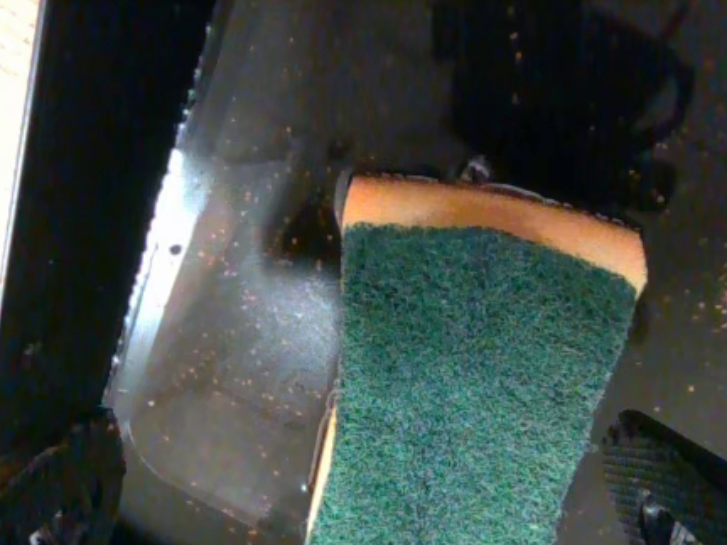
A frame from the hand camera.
The distance from the fingertips to the green sponge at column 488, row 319 is three centimetres.
